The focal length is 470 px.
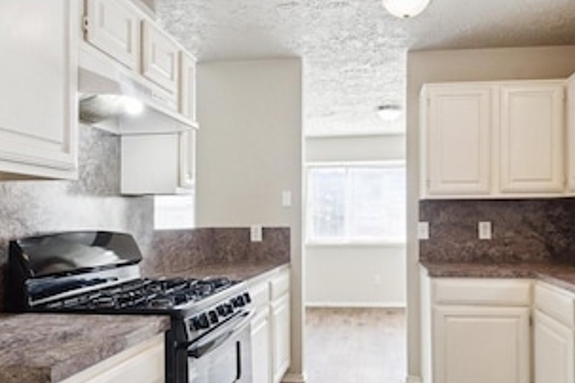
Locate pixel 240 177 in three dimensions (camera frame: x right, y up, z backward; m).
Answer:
(-0.34, 0.10, -3.67)

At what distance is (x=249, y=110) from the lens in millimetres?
3702

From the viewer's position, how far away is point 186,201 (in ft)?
11.6

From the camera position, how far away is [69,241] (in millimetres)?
2091

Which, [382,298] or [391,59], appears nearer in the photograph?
[391,59]

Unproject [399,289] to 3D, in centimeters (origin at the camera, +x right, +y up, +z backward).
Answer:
(158, -137, -636)

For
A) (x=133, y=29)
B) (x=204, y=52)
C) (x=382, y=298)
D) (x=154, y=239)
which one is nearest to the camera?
(x=133, y=29)

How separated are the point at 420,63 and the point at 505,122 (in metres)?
0.80

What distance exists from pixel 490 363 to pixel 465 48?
7.05ft

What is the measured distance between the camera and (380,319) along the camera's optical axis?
5674mm

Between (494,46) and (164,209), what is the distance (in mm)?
2543

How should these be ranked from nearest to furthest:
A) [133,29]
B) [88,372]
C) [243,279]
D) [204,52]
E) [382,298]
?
1. [88,372]
2. [133,29]
3. [243,279]
4. [204,52]
5. [382,298]

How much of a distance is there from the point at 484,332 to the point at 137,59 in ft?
7.66

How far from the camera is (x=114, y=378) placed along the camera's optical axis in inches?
50.9

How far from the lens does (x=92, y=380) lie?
1204 mm

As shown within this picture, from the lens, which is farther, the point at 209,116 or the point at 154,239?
the point at 209,116

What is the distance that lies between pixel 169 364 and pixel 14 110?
2.97ft

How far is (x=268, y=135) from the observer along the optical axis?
3653 mm

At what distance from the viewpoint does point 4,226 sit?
181 centimetres

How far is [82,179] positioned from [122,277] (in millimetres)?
519

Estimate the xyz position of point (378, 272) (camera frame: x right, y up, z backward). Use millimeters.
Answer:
(1301, -1144, -6431)

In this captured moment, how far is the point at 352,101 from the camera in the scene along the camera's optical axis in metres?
4.90

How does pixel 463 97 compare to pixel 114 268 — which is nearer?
pixel 114 268
